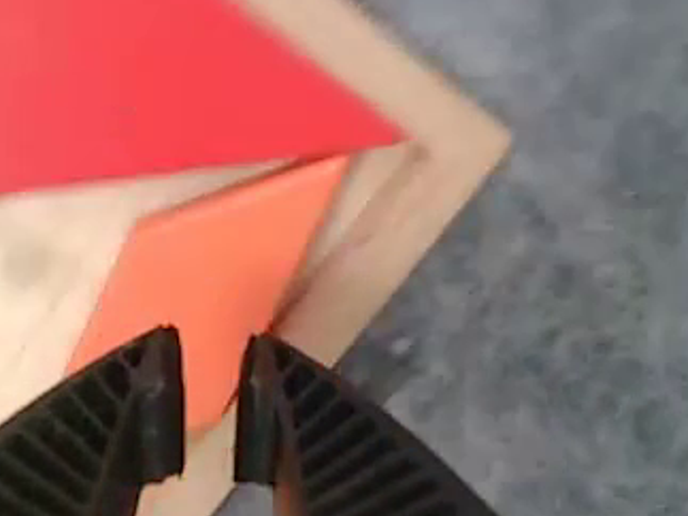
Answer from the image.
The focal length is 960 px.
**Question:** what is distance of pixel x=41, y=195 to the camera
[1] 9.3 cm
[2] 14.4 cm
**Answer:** 2

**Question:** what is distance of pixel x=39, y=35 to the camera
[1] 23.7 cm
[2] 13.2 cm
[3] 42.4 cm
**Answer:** 2

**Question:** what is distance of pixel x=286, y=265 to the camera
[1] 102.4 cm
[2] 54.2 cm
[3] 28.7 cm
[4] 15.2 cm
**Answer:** 4

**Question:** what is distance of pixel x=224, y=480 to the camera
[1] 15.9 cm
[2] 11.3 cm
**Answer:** 1

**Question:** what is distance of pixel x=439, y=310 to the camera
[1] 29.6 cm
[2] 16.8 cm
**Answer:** 2

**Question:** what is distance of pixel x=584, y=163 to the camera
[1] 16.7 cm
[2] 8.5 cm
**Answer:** 1

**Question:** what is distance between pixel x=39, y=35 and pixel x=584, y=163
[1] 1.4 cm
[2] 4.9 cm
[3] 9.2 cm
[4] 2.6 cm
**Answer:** 3

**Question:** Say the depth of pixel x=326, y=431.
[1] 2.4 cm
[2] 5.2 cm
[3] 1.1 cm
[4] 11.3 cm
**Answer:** 4

